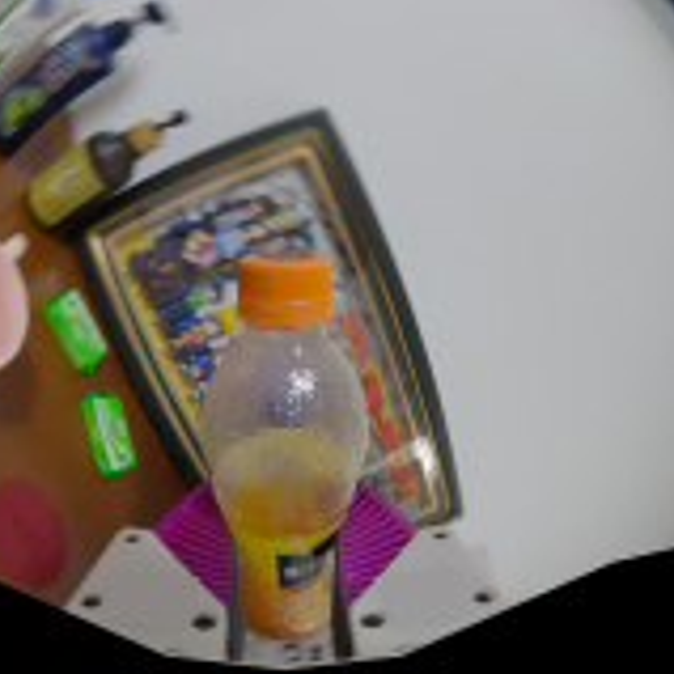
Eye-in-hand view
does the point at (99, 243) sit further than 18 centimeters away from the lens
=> yes
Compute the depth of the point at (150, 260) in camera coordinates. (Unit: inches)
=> 15.6 inches, roughly.
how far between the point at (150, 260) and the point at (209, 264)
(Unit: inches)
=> Estimated: 2.9 inches.
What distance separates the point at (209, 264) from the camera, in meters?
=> Approximately 0.410 meters.
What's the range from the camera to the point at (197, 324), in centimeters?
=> It's about 41.8 centimeters away.
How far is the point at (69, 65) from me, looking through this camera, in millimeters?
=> Approximately 204 millimeters.
